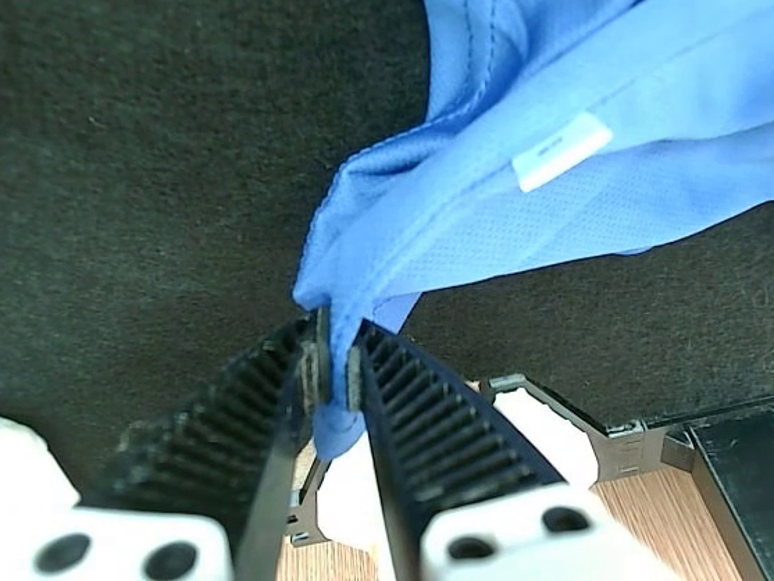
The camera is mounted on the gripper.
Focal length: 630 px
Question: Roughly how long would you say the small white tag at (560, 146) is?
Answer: About 22 millimeters

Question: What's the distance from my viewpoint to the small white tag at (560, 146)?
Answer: About 138 millimeters

